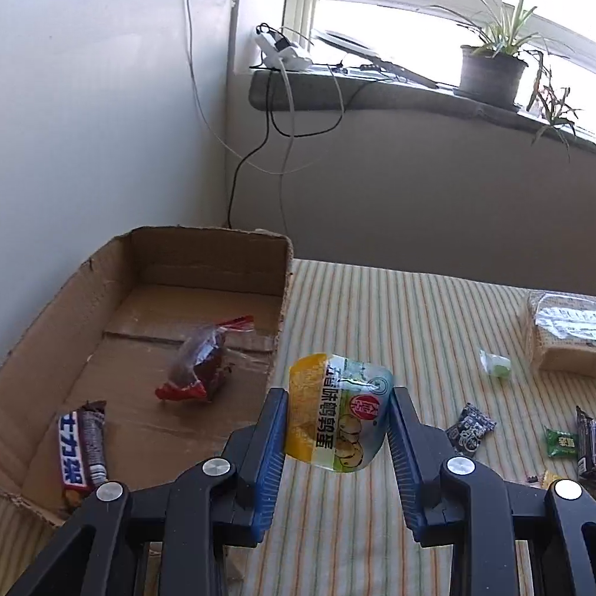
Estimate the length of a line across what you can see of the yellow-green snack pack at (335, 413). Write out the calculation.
Physical size ~ 3.7 cm
Opposite edges: (328, 469), (344, 357)
Size in the image = sqrt((344 - 328)**2 + (469 - 357)**2) = 113 px
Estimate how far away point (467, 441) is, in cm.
22.4
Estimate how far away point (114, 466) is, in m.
0.178
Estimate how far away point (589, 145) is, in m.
0.575
